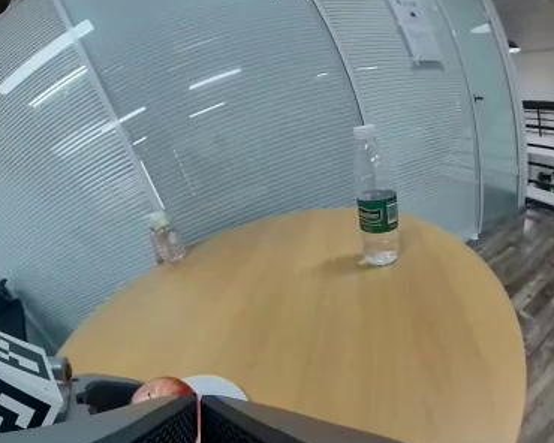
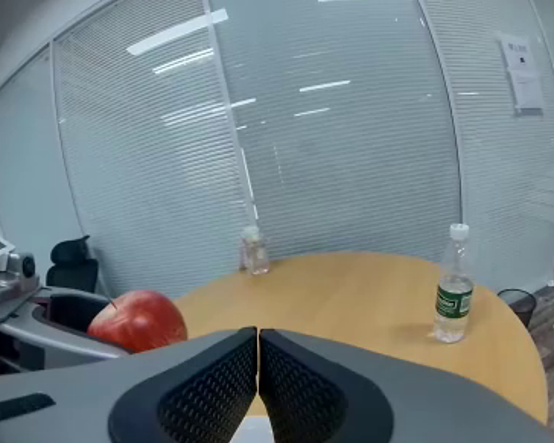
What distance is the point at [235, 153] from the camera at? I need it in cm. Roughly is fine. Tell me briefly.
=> Roughly 100 cm.
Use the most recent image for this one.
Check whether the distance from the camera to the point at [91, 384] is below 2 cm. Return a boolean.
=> false
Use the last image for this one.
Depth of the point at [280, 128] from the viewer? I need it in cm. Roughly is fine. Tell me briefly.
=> Roughly 97 cm.
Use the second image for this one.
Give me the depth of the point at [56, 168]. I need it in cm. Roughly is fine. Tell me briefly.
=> 102 cm from the camera.
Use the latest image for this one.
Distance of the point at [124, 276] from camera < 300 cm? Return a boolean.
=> true
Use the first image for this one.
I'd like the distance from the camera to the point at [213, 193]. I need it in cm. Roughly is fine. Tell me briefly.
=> That's 98 cm.
